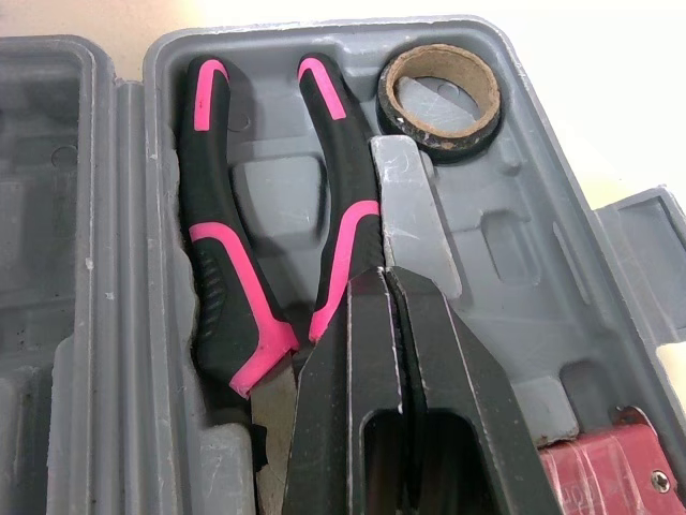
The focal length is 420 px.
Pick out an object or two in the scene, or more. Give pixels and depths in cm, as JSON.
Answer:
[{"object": "tool case", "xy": [557, 246], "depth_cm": 11.4}, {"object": "pliers", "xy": [230, 268], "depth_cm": 9.9}, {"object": "tape roll", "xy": [442, 99], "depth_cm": 13.0}]

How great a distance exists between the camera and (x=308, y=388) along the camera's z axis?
0.06 meters

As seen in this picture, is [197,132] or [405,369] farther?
[197,132]

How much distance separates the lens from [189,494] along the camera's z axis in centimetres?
8.0

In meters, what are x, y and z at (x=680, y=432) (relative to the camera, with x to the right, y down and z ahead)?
(0.078, 0.040, 0.095)

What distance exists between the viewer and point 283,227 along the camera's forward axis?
0.370 ft

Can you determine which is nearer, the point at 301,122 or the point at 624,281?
the point at 624,281

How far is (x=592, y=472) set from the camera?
0.09 metres

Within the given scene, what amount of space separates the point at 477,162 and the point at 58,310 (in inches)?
4.64

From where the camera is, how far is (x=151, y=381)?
0.09 meters

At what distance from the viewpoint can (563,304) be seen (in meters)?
0.11

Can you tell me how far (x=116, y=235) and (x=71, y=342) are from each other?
2.6cm

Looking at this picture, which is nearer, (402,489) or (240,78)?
(402,489)

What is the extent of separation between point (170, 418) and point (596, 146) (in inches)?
5.93

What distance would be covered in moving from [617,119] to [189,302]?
15.3 cm

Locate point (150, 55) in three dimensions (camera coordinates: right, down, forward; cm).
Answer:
(-5.4, -5.7, 11.7)

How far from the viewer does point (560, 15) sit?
16.3cm

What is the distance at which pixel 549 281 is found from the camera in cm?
11.1
